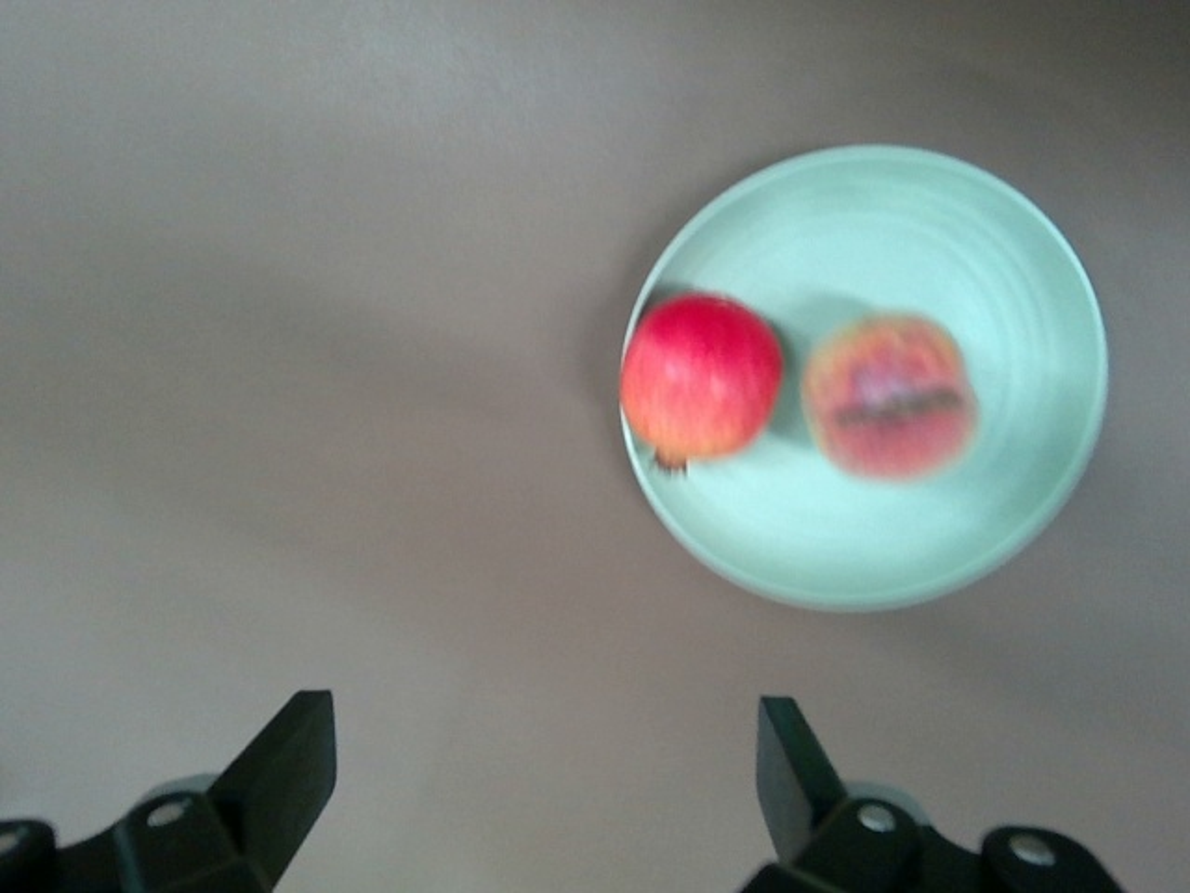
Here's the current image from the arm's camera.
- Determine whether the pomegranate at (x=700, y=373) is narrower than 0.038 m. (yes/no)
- no
